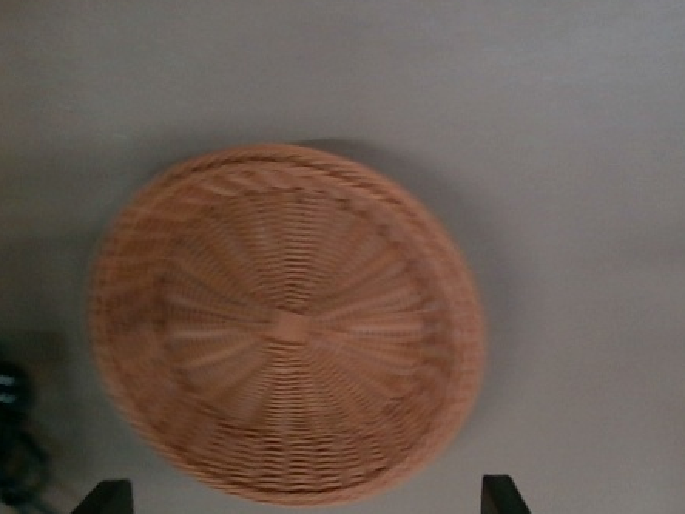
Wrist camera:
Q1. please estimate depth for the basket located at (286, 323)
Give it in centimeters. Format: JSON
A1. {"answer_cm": 48.9}

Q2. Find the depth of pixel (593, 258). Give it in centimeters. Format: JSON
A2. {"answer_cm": 45.1}

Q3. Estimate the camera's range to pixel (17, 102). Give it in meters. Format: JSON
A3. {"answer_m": 0.469}

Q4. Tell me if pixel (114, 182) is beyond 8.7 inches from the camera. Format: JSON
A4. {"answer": true}

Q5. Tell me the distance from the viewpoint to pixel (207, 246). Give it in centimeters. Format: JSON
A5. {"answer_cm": 47.5}

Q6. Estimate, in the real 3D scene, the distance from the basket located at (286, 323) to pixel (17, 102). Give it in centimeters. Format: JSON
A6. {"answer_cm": 25.9}

